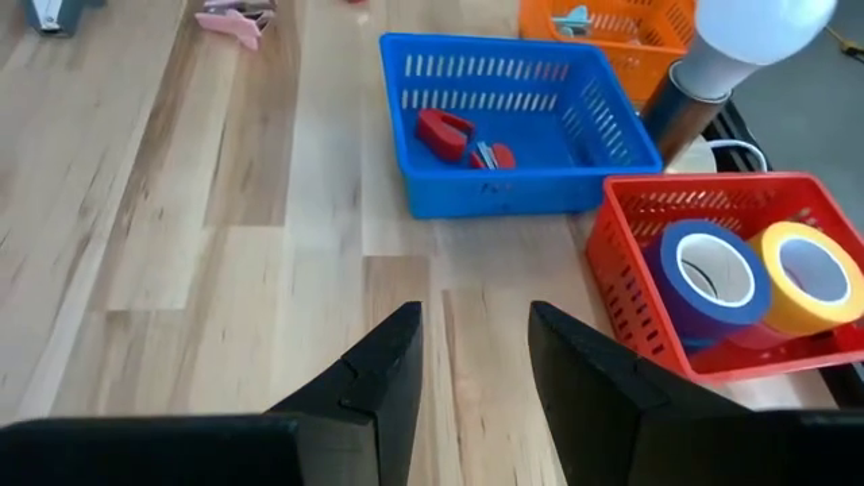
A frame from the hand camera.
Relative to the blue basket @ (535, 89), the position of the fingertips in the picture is lower.
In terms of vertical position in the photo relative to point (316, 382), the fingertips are further up.
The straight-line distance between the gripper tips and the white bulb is 21.2 centimeters.
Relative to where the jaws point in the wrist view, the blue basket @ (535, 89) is 4.9 centimeters up.
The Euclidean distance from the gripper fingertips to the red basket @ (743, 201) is 24.9 centimeters.
